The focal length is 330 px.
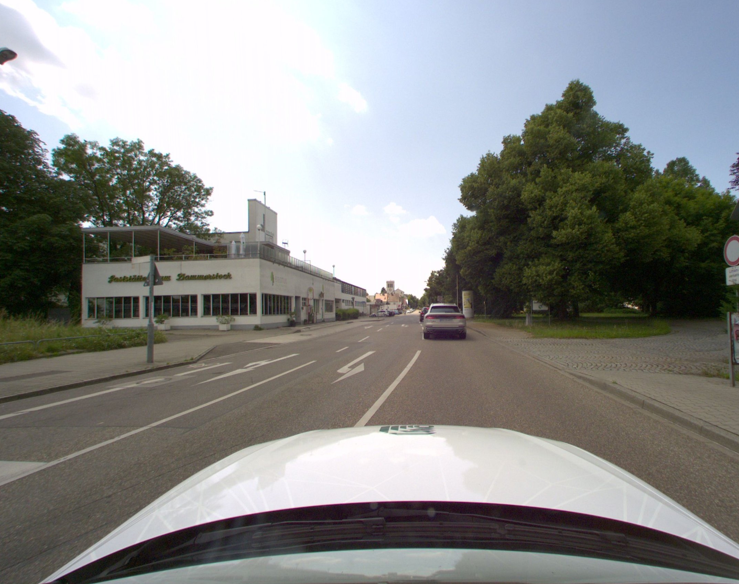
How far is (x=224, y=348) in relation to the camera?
14681 mm

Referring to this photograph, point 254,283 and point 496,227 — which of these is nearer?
point 496,227

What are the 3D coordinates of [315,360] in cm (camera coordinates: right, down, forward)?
(-152, 199, 993)

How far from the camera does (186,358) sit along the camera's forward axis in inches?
453

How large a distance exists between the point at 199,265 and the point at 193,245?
17.5 feet

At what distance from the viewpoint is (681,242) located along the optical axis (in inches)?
731

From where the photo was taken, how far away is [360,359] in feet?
31.2

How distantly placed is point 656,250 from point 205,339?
1019 inches

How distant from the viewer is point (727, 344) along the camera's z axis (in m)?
5.04

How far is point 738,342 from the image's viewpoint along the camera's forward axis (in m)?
5.08

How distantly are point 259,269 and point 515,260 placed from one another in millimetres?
17240

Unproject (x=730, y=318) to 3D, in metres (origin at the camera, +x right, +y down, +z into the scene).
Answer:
(6.23, 0.45, 5.13)

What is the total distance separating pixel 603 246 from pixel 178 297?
88.1 ft

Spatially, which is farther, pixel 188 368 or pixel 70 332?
pixel 70 332

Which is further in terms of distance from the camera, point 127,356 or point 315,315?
point 315,315

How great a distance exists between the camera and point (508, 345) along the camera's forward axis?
12216mm

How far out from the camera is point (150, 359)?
11.1 m

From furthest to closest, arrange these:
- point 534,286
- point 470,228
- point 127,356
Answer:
1. point 470,228
2. point 534,286
3. point 127,356

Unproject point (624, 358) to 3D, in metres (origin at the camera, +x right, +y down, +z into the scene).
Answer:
(6.90, 1.78, 8.29)

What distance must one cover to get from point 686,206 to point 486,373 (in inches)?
1117

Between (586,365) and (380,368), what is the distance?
497 centimetres

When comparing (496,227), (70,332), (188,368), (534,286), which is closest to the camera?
(188,368)

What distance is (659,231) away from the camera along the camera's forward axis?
17207mm
